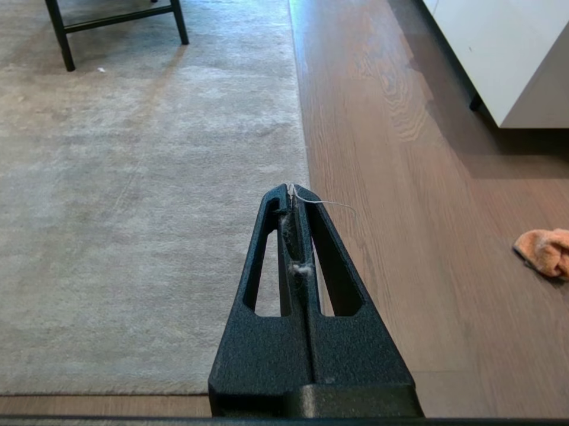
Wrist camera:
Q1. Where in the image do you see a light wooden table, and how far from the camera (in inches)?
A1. Not in view.

Q2. What's the length of the vector from the cloth at (553, 253) to pixel (44, 271) (inches)? Leave out the unit.
A2. 41.9

